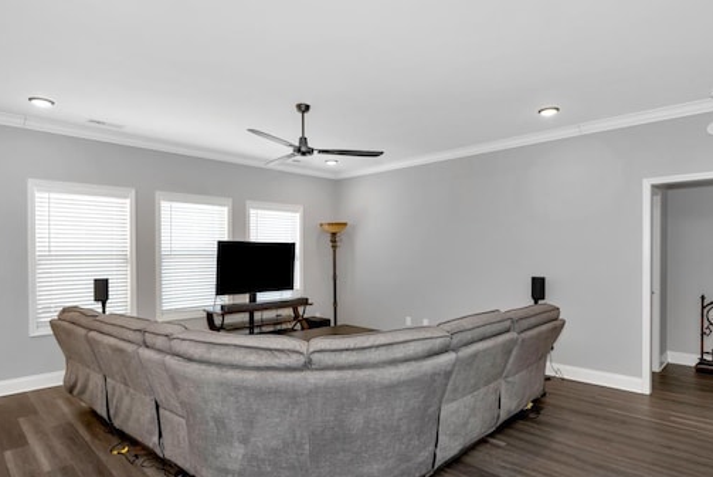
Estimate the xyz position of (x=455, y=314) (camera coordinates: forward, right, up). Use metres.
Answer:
(5.77, 1.36, -1.04)

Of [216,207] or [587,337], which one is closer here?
[587,337]

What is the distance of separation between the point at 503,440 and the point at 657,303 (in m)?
2.94

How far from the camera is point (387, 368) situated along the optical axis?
2.19 m

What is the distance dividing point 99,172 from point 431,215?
4148mm

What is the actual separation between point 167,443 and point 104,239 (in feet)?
10.4

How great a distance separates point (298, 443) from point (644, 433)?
2.81 metres

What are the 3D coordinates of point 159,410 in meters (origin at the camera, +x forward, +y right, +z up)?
(2.73, -1.26, -1.10)

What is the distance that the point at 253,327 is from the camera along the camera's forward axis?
5.64 m

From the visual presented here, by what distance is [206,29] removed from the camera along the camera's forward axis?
2.72 m

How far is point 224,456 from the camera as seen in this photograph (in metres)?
2.26

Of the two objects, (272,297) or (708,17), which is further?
(272,297)

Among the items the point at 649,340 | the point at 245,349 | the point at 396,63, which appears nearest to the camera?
the point at 245,349

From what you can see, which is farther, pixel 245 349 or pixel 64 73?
pixel 64 73

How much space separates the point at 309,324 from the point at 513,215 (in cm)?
330

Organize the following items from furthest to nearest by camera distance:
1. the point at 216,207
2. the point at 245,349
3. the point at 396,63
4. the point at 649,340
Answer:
1. the point at 216,207
2. the point at 649,340
3. the point at 396,63
4. the point at 245,349

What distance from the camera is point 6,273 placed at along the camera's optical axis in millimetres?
4386

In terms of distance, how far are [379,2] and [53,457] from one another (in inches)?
143

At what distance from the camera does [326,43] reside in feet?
9.45

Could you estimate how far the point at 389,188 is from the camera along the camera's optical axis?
21.9ft

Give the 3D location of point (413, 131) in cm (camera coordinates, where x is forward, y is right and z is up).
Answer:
(490, 65, 120)

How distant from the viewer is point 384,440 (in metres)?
2.25

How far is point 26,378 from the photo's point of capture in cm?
445
